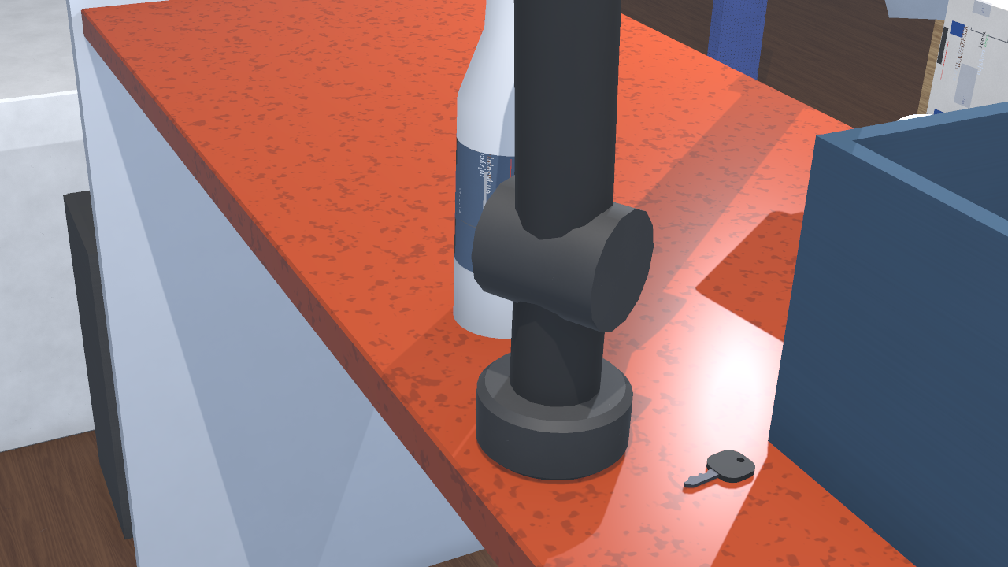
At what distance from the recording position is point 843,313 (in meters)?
0.602

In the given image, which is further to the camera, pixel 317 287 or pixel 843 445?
pixel 317 287

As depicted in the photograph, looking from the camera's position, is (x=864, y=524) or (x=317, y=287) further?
(x=317, y=287)

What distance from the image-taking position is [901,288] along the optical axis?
564 mm

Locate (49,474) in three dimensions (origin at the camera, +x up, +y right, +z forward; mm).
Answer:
(-304, -723, 2056)

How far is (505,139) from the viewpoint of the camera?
70.0cm

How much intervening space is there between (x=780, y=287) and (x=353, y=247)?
28.0cm

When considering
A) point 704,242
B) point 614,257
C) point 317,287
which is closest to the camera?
point 614,257

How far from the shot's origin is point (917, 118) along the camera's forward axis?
620 millimetres

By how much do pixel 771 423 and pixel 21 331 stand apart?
1.625 metres

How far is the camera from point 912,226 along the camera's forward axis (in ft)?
1.806

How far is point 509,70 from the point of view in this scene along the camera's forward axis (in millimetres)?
690

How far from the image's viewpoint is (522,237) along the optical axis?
0.596 meters

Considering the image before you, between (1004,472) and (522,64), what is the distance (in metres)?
0.262

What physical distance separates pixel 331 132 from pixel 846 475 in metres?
0.557

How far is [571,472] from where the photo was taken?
632 millimetres

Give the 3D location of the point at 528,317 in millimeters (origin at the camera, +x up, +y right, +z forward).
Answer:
(-16, 12, 616)

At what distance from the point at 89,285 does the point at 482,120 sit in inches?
46.93

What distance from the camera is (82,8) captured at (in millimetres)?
1315

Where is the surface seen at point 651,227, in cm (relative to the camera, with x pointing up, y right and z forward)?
(2.7, 7.0, 61.6)

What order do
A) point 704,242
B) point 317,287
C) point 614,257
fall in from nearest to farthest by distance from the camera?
point 614,257 < point 317,287 < point 704,242

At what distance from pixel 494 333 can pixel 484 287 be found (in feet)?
0.441
